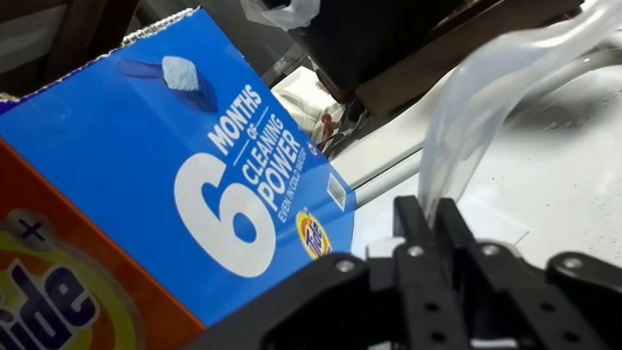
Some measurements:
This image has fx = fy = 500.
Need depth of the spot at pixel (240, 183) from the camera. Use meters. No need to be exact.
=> 0.38 m.
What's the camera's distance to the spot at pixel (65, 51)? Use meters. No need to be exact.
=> 0.50 m.
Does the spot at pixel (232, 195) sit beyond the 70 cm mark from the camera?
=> Nope.
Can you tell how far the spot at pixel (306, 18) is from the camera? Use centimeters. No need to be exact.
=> 78 cm.
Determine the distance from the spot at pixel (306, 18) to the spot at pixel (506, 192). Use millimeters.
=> 492 mm.
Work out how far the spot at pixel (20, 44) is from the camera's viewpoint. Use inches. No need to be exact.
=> 16 in.
